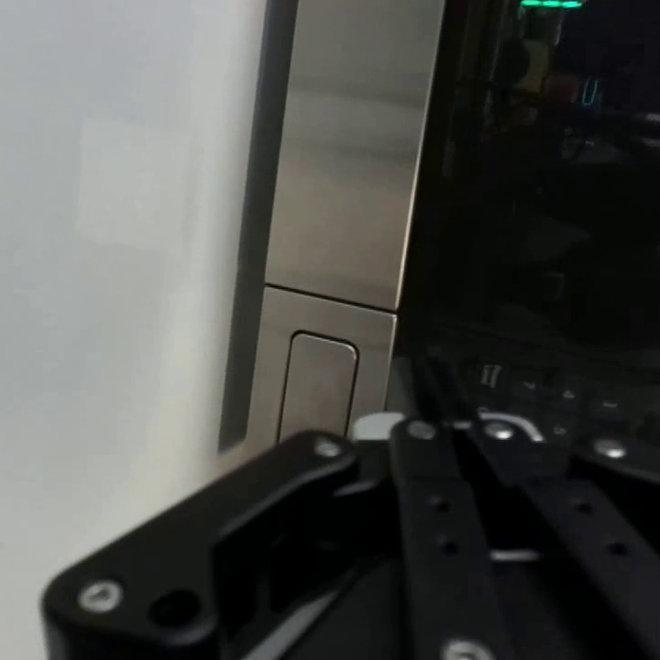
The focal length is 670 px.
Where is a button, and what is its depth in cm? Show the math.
Position in the image: (317, 385)
Edges: (285, 385), (352, 395)
Apparent size = √((352 - 285)² + (395 - 385)²) = 68 px
Actual size ≈ 3.0 cm
Depth = focal length · actual size / apparent size = 670 · 3.0 / 68 = 29.6 cm
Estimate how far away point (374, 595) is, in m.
0.088
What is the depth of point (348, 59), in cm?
26.2
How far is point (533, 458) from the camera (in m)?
0.119
